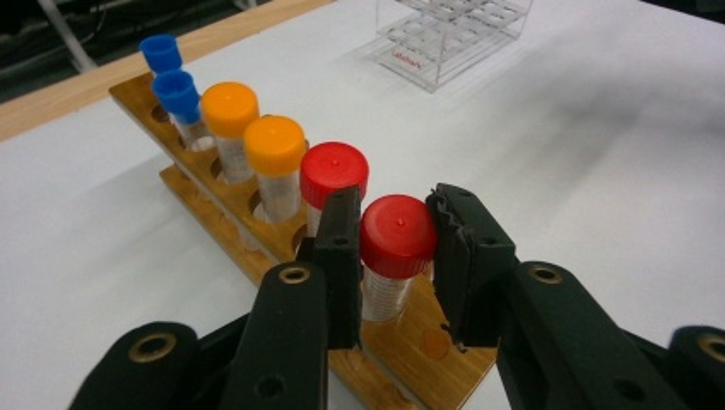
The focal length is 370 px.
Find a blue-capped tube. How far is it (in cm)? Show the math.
Position in the image: (171, 86)
Opposite edges: (166, 72), (205, 149)
Span in the image = sqrt((205 - 166)**2 + (149 - 72)**2) = 86 px
True span ~ 3.7 cm
Depth = focal length * true span / span in the image = 370 * 3.7 / 86 = 15.9 cm
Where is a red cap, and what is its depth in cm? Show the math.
Position in the image: (399, 240)
Opposite edges: (399, 195), (399, 279)
Span in the image = 279 - 195 = 84 px
True span ~ 2.1 cm
Depth = focal length * true span / span in the image = 370 * 2.1 / 84 = 9.2 cm
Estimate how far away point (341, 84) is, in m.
0.362
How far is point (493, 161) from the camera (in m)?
0.298
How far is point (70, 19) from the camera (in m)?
1.651
